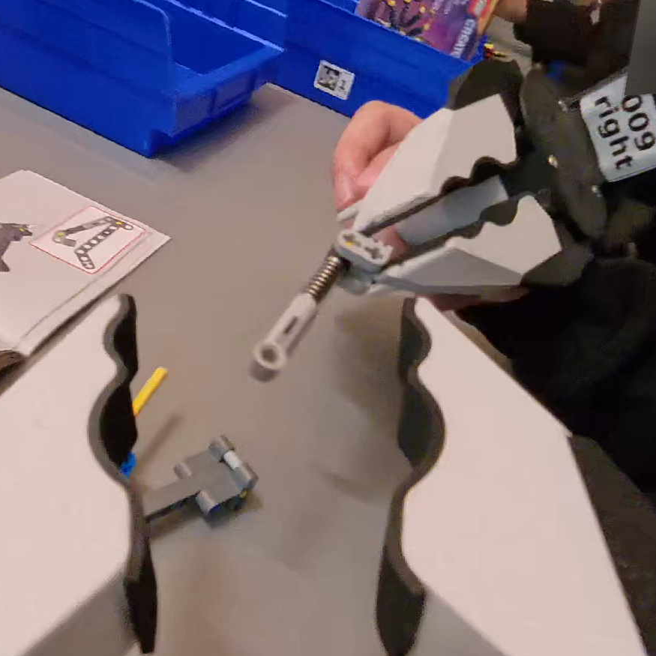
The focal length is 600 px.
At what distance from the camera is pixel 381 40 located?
26.15 inches

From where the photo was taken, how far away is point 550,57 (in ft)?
4.37

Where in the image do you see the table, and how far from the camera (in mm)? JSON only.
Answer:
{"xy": [47, 133], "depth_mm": 417}

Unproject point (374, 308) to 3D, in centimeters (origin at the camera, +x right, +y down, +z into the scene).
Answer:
(2.7, -1.1, 39.6)

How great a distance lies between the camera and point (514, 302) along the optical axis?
33.3cm

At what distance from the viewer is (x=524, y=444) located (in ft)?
0.31

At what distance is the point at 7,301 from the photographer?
0.28 meters

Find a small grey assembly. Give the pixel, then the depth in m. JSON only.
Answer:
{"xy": [202, 483], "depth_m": 0.230}

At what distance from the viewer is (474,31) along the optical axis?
70.2cm

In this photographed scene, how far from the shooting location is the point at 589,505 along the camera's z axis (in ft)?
0.27

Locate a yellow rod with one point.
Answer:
[150, 389]

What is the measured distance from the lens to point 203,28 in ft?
1.85
